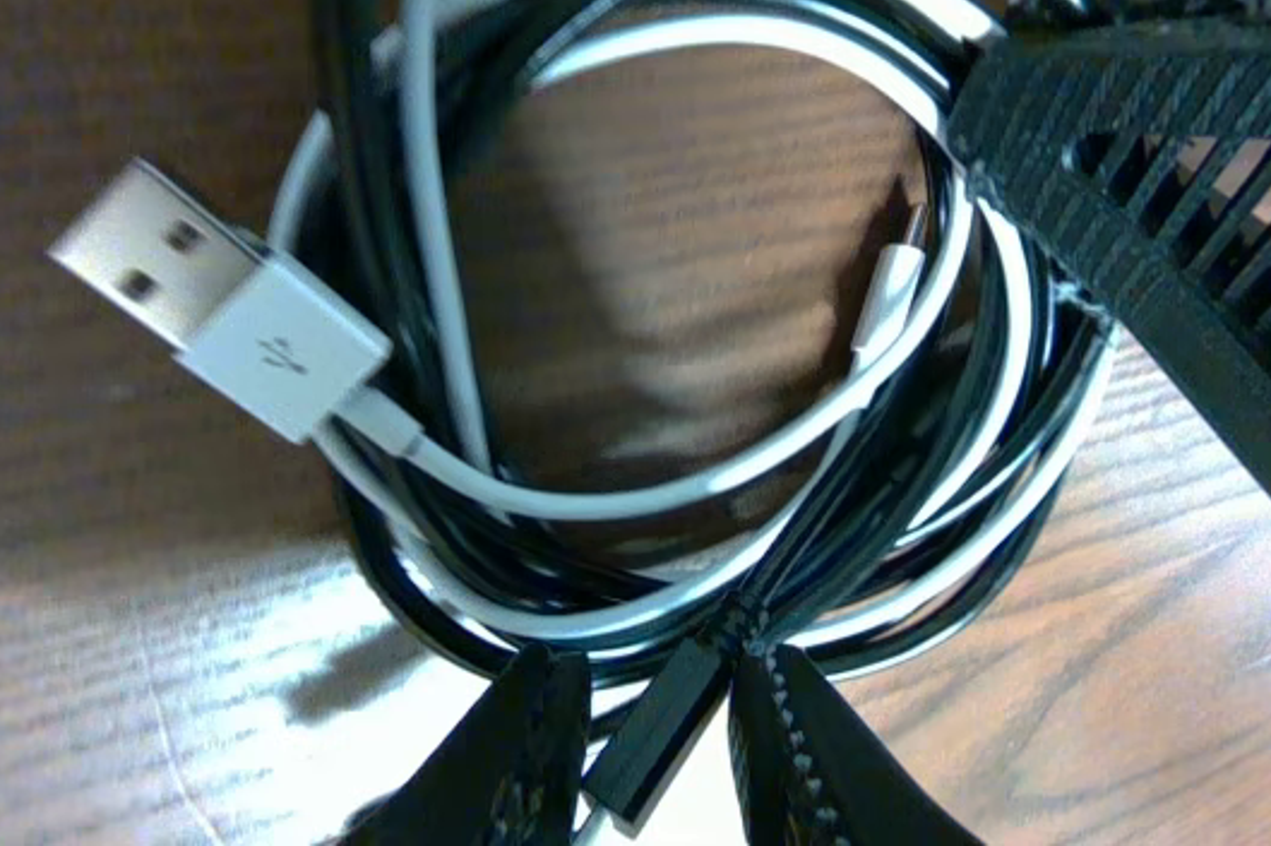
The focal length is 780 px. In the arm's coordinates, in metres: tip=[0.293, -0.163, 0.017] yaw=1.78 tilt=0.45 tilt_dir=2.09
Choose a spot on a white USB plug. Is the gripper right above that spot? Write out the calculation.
White USB plug: pixel (277, 342)
Spot straight below the gripper: (656, 691)
Gap right in the picture ≈ -0.036 m
Gap up in the picture ≈ 0.046 m
Picture right, in the arm's axes = (cos(yaw), sin(yaw)) = (cos(1.78), sin(1.78)) = (-0.208, 0.978)
Picture up, in the arm's axes = (-sin(yaw), cos(yaw)) = (-0.978, -0.208)
Move = gap right × picture right + gap up × picture up = -0.036 × (-0.208, 0.978) + 0.046 × (-0.978, -0.208) = (-0.037, -0.045) m
Goal = tip + move = (0.293, -0.163) + (-0.037, -0.045) = (0.256, -0.208) m
Distance to move = √((-0.037)² + (-0.045)²) = 0.058 m
Lined up (within 0.02 m)? 0.058 ≥ 0.02, so no
